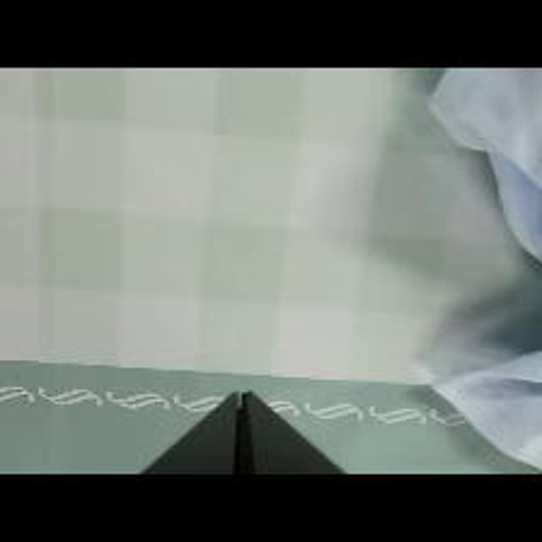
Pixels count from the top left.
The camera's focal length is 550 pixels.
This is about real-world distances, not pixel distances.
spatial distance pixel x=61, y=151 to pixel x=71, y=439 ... 16 cm
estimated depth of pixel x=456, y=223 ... 30 cm
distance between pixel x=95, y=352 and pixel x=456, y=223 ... 21 cm
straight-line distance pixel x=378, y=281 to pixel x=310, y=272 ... 4 cm
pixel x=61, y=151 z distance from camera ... 27 cm
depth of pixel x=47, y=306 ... 30 cm
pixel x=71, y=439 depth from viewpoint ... 32 cm
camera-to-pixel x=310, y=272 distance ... 30 cm
